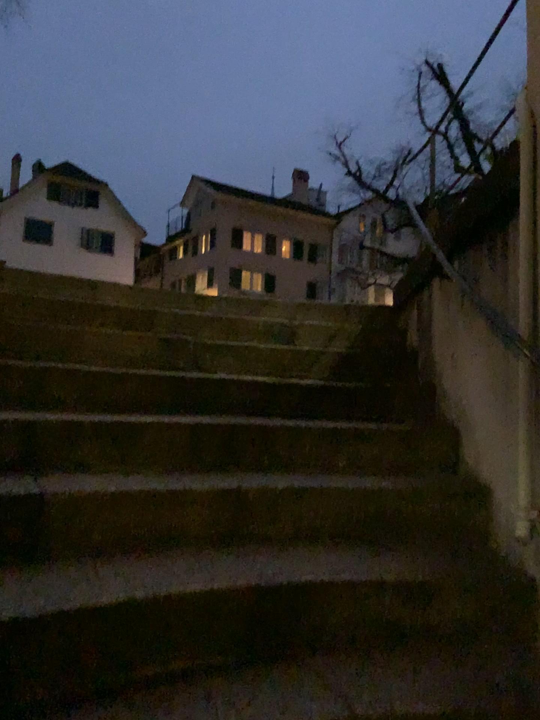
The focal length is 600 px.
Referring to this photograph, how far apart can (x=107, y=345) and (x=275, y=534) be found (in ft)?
4.05

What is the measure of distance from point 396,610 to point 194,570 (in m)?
0.53

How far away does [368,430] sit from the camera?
236 cm

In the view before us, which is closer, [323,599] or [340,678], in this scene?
[340,678]

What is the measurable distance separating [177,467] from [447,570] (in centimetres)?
89

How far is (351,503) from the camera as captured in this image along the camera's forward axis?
6.12 feet

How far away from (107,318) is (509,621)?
2.08m

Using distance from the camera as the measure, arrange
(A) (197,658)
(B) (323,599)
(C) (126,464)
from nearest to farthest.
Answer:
(A) (197,658) → (B) (323,599) → (C) (126,464)

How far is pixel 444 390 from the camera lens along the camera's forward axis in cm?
238

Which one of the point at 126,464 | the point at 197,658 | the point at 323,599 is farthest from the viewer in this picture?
the point at 126,464

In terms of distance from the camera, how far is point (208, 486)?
1765 mm

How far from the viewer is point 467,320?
2.07 metres

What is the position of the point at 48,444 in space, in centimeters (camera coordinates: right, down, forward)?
(-69, 29, 187)

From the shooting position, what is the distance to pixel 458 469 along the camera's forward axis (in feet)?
6.82

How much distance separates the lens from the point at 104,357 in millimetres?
2527

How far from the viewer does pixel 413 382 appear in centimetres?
271

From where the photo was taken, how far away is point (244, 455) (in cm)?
212

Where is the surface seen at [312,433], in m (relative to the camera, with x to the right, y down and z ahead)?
(0.17, 0.31, 2.30)

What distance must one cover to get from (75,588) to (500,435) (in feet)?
4.14

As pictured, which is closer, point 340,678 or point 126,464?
point 340,678

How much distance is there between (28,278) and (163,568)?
193 centimetres

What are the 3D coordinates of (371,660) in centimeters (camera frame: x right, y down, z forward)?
(24, 73, 142)
